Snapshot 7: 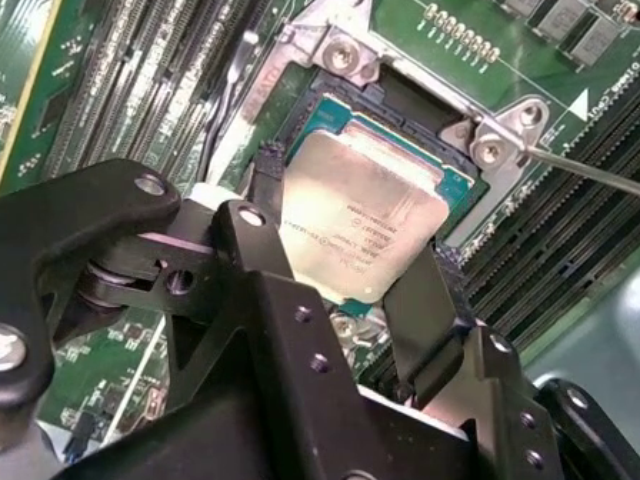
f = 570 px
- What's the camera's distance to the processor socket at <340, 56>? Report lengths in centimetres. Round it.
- 14 cm
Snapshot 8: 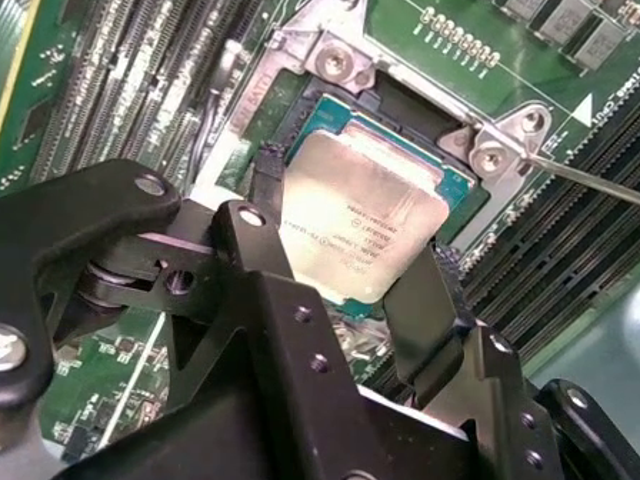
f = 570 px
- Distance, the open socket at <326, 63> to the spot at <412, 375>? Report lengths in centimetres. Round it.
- 7 cm
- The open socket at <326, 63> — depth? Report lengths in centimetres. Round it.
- 13 cm
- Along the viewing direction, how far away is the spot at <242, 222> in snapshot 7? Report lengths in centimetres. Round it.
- 11 cm
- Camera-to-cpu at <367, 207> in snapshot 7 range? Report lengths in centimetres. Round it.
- 15 cm
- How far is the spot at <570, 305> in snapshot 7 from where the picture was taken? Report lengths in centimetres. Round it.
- 18 cm
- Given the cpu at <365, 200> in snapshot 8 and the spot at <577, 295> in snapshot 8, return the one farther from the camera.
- the spot at <577, 295> in snapshot 8
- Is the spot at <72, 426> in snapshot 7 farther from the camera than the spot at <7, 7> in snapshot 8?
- yes
